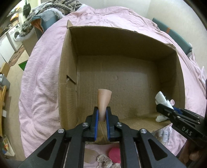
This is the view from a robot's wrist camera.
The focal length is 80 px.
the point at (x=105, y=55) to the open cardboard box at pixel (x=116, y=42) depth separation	2.3 inches
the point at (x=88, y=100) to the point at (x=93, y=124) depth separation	4.6 inches
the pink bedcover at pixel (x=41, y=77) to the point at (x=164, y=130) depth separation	1.7 inches
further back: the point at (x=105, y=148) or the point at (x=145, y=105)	The point at (x=145, y=105)
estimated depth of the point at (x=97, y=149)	5.8 inches
